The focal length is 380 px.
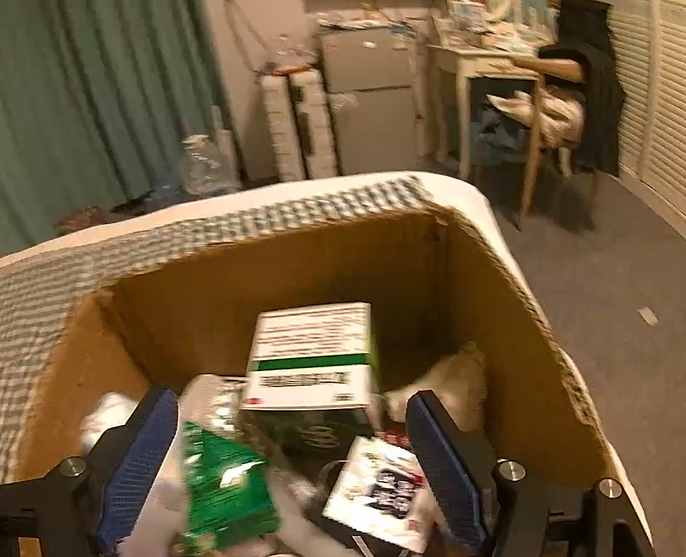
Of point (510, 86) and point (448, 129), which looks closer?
point (510, 86)

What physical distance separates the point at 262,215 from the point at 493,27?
1.835 metres

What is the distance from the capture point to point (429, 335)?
30.8 cm

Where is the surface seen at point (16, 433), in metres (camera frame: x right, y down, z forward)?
(-0.374, 0.182, 0.289)

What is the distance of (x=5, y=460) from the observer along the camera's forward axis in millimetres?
259

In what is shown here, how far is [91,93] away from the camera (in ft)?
5.381

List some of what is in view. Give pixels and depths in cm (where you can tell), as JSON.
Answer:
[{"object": "brown cardboard box", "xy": [525, 310], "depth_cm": 18.2}, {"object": "green-and-white carton", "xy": [311, 353], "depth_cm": 23.8}, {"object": "fridge", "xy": [369, 96], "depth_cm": 158.2}, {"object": "green packet", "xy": [225, 488]}]

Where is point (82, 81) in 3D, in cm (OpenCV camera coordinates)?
(-145.8, -118.9, 158.8)

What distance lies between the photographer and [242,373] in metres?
0.310

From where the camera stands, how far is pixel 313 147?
5.545 feet

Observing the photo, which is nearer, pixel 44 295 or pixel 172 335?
pixel 172 335

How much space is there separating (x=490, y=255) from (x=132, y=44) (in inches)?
88.17

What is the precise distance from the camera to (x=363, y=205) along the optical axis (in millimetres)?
527

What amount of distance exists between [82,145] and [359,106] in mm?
1605

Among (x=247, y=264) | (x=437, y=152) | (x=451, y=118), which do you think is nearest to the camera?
(x=247, y=264)

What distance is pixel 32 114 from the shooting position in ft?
4.202

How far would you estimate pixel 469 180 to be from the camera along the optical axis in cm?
186.4

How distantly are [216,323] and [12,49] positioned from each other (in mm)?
2031
